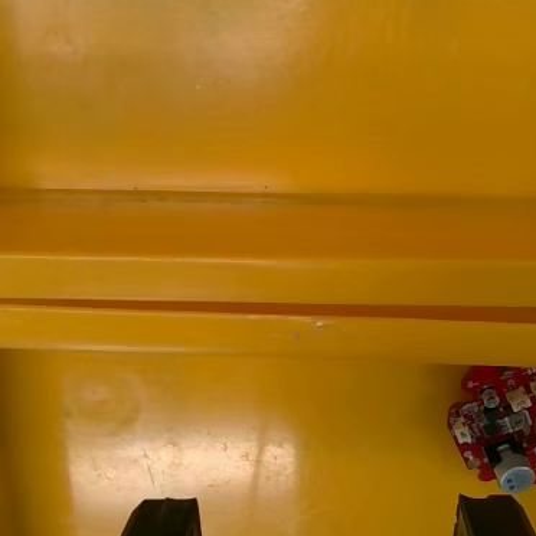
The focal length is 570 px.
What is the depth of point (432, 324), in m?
0.177
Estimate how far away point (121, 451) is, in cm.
26.8
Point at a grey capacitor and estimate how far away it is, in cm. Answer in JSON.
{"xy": [512, 471], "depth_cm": 24.2}
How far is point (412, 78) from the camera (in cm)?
21.5
